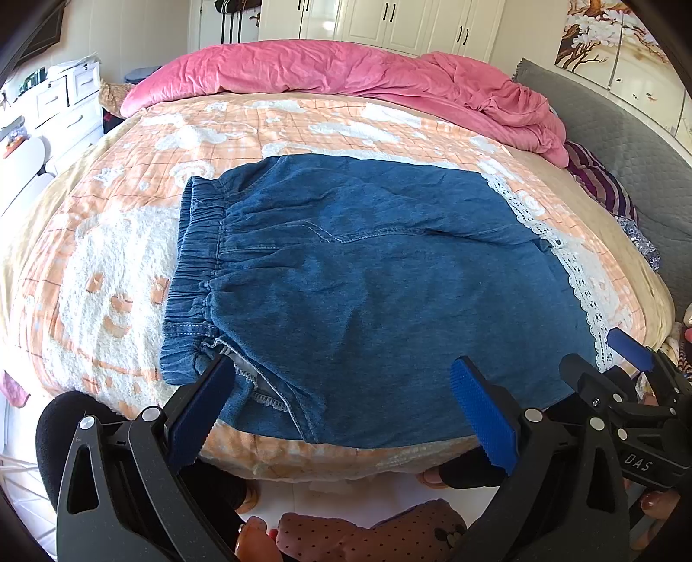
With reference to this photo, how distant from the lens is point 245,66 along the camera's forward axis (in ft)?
1.846

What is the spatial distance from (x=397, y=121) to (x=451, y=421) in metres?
0.610

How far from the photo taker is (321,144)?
39.2 centimetres

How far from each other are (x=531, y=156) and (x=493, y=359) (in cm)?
98.6

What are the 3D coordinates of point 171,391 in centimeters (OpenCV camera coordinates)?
(-12.0, 7.4, 14.7)

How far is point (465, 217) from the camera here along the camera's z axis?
26.2 cm

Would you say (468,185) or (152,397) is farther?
(468,185)

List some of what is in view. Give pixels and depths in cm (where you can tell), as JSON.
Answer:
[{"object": "bed", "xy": [113, 260]}, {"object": "striped pillow", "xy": [601, 182]}, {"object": "pink duvet", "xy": [368, 78], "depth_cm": 66.6}]

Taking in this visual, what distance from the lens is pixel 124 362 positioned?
0.146 meters

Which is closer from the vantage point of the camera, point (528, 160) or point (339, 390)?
point (339, 390)

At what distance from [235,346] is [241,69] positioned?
33.33 inches

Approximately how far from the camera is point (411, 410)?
0.164 metres

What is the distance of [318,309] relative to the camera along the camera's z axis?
0.617 ft

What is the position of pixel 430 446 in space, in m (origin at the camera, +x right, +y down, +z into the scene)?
(0.072, 0.134, 0.182)

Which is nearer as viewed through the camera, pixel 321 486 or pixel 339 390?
pixel 339 390

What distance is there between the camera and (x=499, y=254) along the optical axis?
264 mm

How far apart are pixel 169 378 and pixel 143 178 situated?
30.5cm

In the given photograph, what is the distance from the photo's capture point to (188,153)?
1.064 ft
